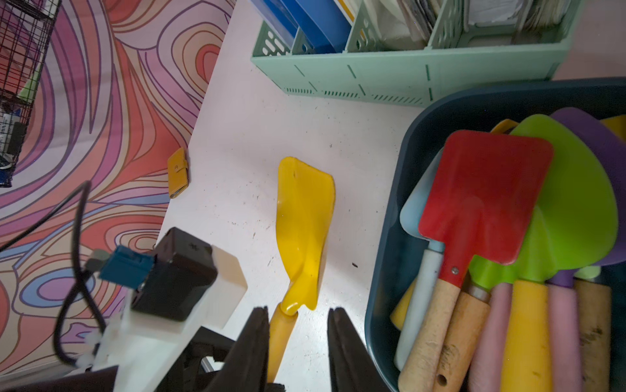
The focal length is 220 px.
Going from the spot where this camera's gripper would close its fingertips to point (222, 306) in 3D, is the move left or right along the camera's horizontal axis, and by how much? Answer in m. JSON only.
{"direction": "left", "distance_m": 0.044}

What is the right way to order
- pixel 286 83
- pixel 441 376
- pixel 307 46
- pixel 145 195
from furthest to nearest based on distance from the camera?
pixel 145 195 → pixel 286 83 → pixel 307 46 → pixel 441 376

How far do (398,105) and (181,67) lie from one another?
551 mm

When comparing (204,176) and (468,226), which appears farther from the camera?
(204,176)

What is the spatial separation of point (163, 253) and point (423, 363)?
20.0cm

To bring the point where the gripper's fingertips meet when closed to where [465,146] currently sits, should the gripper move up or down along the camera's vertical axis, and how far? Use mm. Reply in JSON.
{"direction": "up", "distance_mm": 89}

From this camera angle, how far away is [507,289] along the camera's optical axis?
0.574ft

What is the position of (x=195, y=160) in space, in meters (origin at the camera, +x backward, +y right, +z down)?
(-0.534, -0.260, -0.080)

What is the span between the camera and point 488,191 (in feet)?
0.57

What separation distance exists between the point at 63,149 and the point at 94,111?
95mm

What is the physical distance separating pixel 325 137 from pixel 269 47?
0.533 ft

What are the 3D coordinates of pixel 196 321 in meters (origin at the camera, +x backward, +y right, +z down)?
(-0.114, -0.055, 0.061)

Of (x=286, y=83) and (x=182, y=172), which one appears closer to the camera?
(x=286, y=83)

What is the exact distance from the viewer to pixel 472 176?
180 millimetres

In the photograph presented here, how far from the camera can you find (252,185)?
0.41 meters

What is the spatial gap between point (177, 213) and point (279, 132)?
13.42 inches

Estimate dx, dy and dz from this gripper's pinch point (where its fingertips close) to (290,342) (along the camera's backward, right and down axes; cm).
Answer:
(-21.5, -1.8, 14.3)

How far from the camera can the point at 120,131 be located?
508 millimetres

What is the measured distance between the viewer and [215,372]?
163 mm

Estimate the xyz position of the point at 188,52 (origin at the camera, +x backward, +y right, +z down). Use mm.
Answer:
(-559, -291, -341)

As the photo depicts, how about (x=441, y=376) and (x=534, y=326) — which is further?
(x=441, y=376)

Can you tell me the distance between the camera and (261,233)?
0.38m

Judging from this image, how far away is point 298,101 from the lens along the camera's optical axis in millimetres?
378

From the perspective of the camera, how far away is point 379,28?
0.26 metres

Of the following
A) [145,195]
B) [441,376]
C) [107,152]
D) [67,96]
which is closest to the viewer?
[441,376]

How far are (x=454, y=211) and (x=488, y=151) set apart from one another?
50mm

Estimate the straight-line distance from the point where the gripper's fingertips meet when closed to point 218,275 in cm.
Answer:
5.0
